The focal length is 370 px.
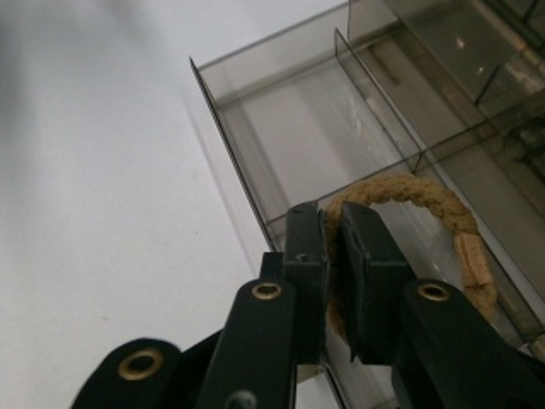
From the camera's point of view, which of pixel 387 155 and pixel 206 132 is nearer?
pixel 387 155

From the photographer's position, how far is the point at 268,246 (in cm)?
15.2

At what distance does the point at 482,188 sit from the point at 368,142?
51 millimetres

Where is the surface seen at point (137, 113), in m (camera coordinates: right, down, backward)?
(-0.069, -0.046, -0.192)

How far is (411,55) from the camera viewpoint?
175 millimetres

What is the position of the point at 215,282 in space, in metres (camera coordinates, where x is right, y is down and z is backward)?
(-0.023, 0.031, -0.150)

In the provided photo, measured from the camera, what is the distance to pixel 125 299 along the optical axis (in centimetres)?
15.4

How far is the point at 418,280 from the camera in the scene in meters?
0.070

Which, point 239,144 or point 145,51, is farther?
point 145,51

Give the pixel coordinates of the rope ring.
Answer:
(433, 212)

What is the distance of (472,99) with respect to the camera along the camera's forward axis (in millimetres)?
120

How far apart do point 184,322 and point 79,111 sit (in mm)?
128

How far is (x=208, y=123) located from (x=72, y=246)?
83 mm

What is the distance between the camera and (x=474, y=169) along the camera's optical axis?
0.149 m

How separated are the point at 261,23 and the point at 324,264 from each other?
174 millimetres

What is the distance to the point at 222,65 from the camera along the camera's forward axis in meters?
0.196

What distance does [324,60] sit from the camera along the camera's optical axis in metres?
0.187

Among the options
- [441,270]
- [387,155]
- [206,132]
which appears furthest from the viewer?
[206,132]
